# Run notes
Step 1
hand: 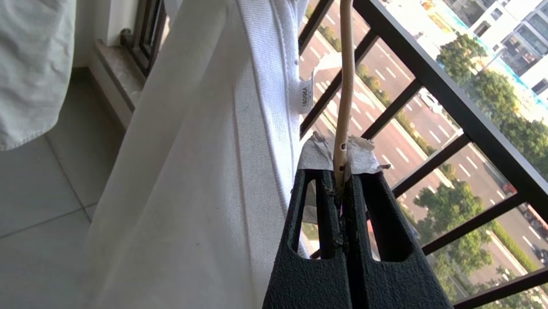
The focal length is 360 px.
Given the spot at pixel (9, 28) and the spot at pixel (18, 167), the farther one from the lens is the spot at pixel (18, 167).
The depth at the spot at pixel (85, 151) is one hundred twenty-five centimetres.
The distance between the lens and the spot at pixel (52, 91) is eighty-three centimetres.
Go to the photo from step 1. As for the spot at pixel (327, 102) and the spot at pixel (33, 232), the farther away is the spot at pixel (33, 232).
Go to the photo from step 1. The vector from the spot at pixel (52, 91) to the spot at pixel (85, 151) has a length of forty-seven centimetres.
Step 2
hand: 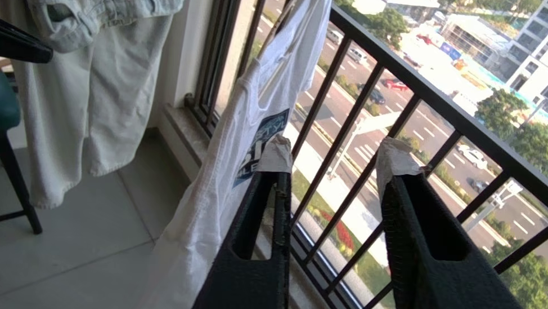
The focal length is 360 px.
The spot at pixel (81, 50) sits eighty-three centimetres from the camera.
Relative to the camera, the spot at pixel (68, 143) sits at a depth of ninety-four centimetres.
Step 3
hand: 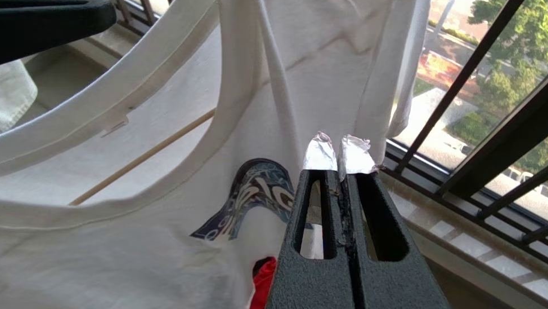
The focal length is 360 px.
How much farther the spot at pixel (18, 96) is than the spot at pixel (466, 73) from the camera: thirty-two centimetres.
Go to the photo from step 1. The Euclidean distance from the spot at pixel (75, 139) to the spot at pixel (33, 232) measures thirty-three centimetres.
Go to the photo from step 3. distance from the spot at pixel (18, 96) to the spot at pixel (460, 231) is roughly one hundred eleven centimetres
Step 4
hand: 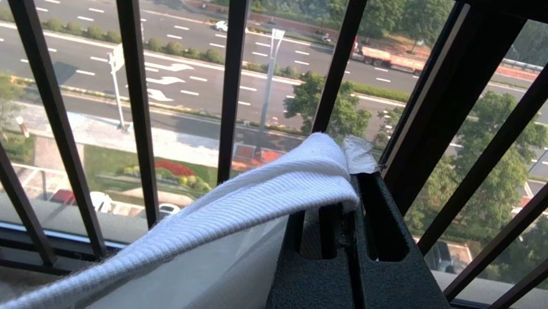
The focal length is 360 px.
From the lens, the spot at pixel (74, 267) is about seventy-four centimetres away.
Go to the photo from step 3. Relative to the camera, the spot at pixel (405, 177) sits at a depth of eighty-six centimetres.
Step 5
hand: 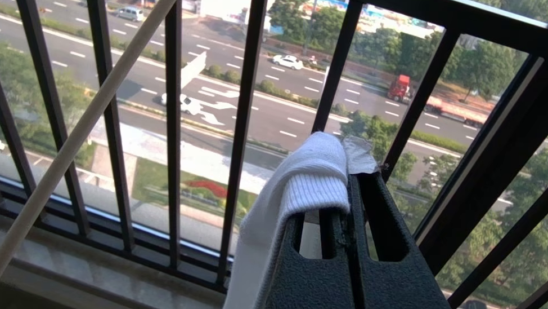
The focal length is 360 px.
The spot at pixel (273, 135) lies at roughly fifty-seven centimetres from the camera.
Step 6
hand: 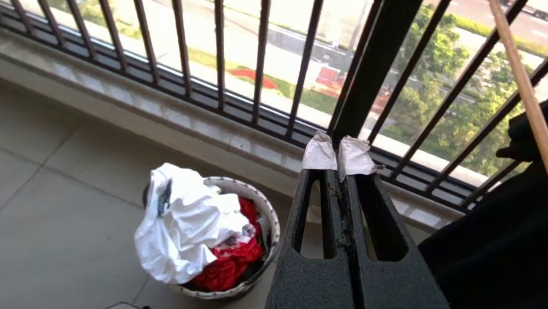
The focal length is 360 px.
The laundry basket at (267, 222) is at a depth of one hundred six centimetres.
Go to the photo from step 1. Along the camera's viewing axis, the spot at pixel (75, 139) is one hundred twenty-six centimetres out.
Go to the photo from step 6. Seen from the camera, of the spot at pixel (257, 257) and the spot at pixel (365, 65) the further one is the spot at pixel (257, 257).
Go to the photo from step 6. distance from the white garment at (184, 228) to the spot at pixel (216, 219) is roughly nine centimetres
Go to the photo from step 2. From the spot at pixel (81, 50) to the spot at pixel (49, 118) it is eighteen centimetres.
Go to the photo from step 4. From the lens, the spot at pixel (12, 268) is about seventy-four centimetres away.
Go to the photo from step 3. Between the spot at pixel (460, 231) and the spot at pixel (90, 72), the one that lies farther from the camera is the spot at pixel (90, 72).
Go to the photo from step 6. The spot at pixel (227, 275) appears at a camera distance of ninety-four centimetres.
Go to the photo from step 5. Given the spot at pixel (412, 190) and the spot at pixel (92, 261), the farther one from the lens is the spot at pixel (92, 261).
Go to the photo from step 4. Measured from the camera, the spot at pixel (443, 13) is thirty-eight centimetres away.
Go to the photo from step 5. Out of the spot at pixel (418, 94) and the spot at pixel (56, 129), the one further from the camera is the spot at pixel (56, 129).
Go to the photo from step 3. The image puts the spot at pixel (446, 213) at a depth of eighty-eight centimetres.
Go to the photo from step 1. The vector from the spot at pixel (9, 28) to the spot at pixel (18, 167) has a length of sixty-three centimetres.
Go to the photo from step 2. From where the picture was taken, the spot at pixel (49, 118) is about eighty-eight centimetres away.
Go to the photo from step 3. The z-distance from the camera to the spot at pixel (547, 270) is eighty-four centimetres.
